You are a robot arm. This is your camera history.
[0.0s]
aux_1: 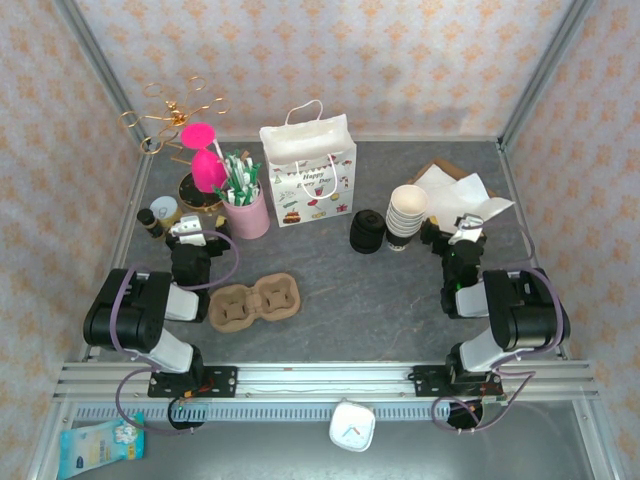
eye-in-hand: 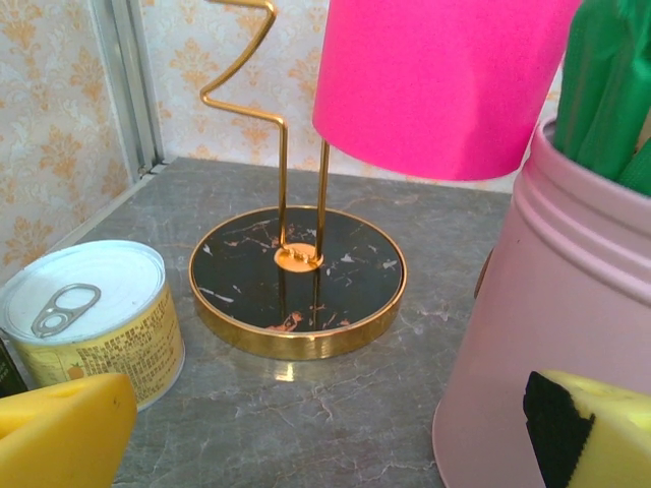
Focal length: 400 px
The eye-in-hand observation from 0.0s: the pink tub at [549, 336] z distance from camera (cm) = 11.6
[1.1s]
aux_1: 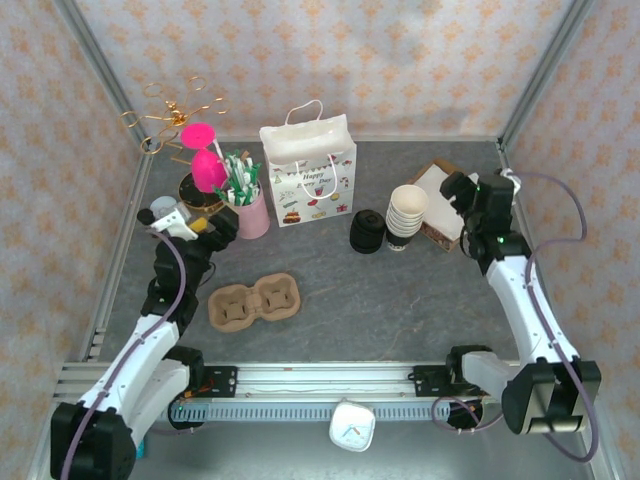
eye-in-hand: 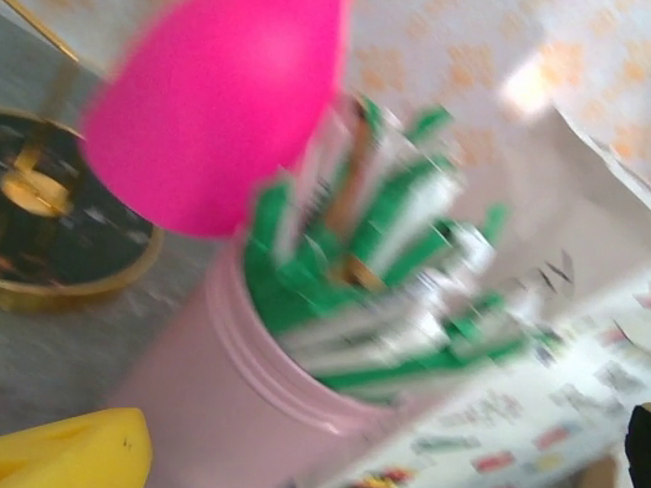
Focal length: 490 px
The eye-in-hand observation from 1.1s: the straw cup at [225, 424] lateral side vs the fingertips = left
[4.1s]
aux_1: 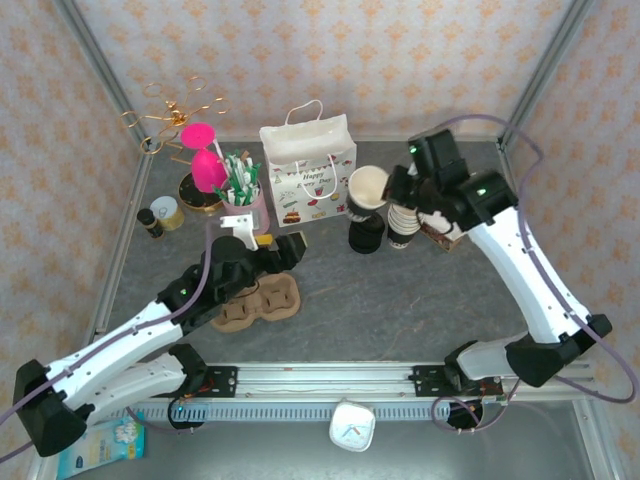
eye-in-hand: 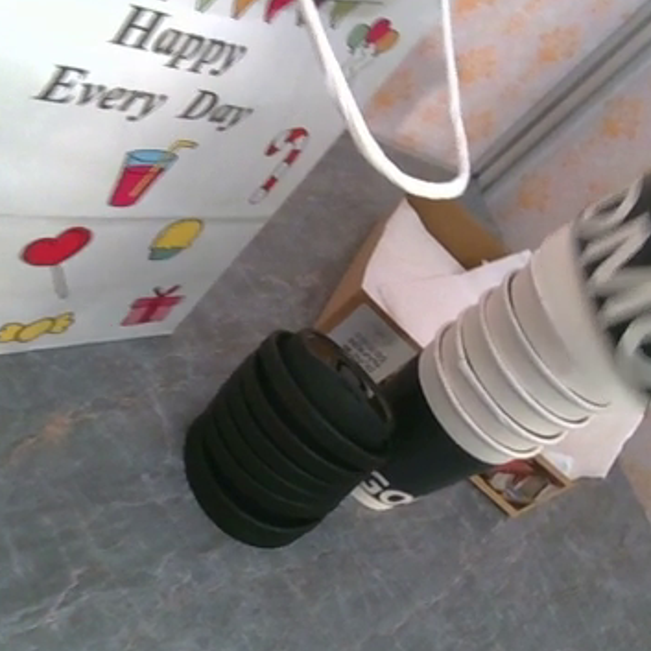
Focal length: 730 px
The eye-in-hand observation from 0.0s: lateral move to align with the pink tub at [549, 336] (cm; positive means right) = 6.5
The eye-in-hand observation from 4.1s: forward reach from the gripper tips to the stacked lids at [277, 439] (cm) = 22.4
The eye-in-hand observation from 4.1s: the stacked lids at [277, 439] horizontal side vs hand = left
